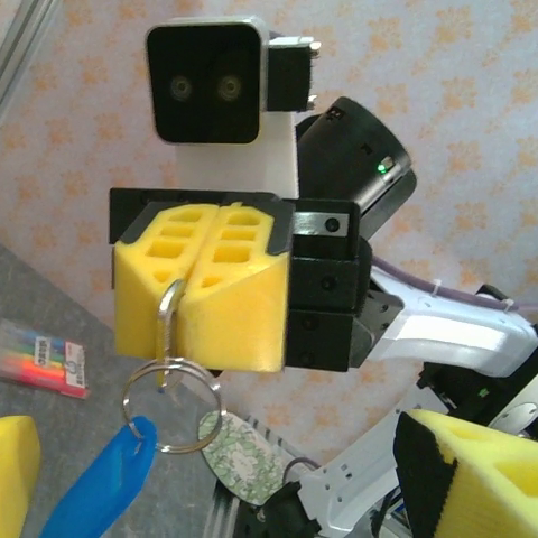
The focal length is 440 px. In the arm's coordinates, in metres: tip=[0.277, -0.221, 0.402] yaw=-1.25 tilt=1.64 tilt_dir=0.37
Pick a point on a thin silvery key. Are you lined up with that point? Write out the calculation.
Thin silvery key: pixel (167, 309)
Going straight down, the gripper lands: below the image
Offset right in the image ≈ -0.022 m
Offset up in the image ≈ 0.014 m
Image right, in the arm's axes = (cos(yaw), sin(yaw)) = (cos(-1.25), sin(-1.25)) = (0.315, -0.949)
Image up, in the arm's axes = (-sin(yaw), cos(yaw)) = (0.949, 0.315)
Move = offset right * image right + offset up * image up = -0.022 * (0.315, -0.949) + 0.014 * (0.949, 0.315) = (0.006, 0.025) m
Goal = tip + move = (0.277, -0.221) + (0.006, 0.025) = (0.283, -0.196) m
Length of the move = sqrt(0.006^2 + 0.025^2) = 0.026 m
Lined up (within 0.02 m)? 0.026 >= 0.02, so no
